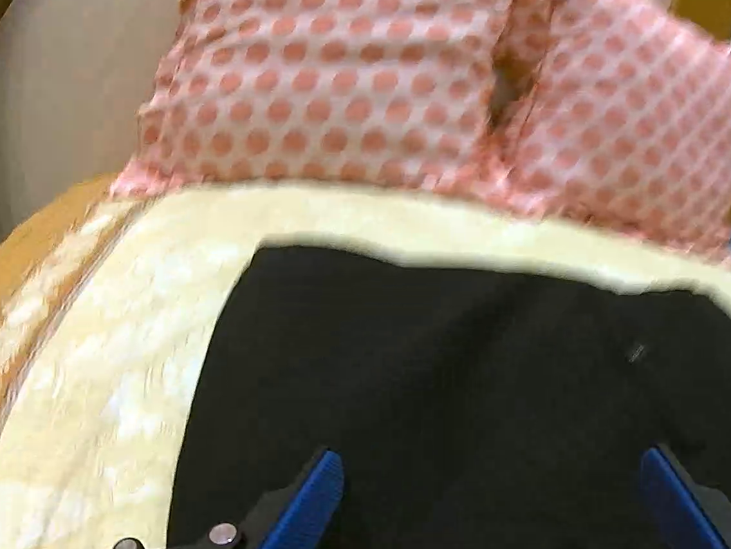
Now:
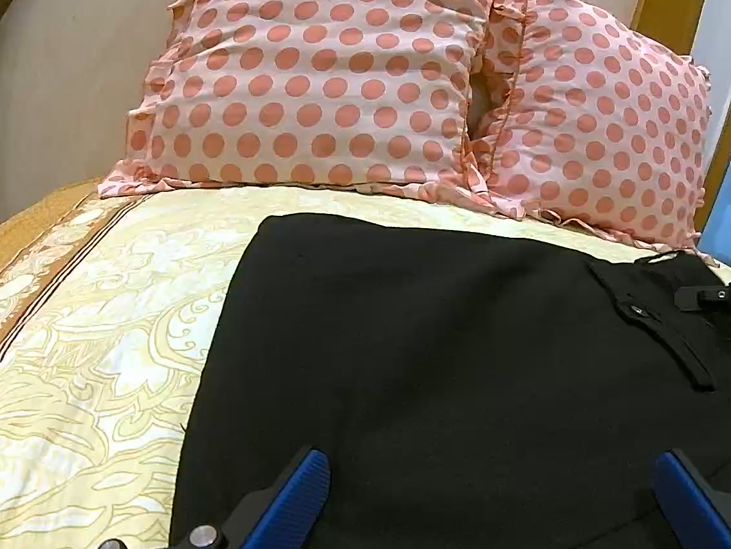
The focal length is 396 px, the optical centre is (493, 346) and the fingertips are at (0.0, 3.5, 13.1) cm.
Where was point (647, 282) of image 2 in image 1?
[650, 317]
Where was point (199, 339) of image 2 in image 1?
[191, 384]
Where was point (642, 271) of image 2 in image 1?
[646, 305]
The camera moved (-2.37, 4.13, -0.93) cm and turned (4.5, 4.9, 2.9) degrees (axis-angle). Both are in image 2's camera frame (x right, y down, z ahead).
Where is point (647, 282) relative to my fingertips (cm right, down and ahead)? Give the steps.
Match in image 1: (650, 317)
Lens distortion: small
With the camera's turn undone = (650, 317) rotated by (-4.5, -4.9, -2.9) degrees = (611, 342)
Disparity in y = 342 − 282 = 60 px
Pixels from centre = 342 − 346 = -4 px
Depth = (focal length × move down − pixels from centre × move ahead) ÷ disparity = (396 × 4.13 − (-4) × (-0.93)) ÷ 60 = (1635.48 − 3.72) ÷ 60 = 1631.76 ÷ 60 = 27.2 cm
Right of the camera ≈ 11.3 cm
Down from the camera ≈ -4.7 cm
Offset = (right, down, depth) − fingertips = (11.3, -4.7, 27.2) − (0.0, 3.5, 13.1) = (11.3, -8.2, 14.1) cm
Would closing now pinch that exact spot? no
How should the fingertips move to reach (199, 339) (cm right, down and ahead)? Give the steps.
Match in image 1: (191, 384)
Lens distortion: too large to triangulate
Depth ≈ 14.7 cm
Right of the camera ≈ -13.7 cm
Down from the camera ≈ -0.3 cm
Offset = (right, down, depth) − fingertips = (-13.7, -0.3, 14.7) − (0.0, 3.5, 13.1) = (-13.7, -3.8, 1.6) cm
Would closing now pinch that exact spot? no
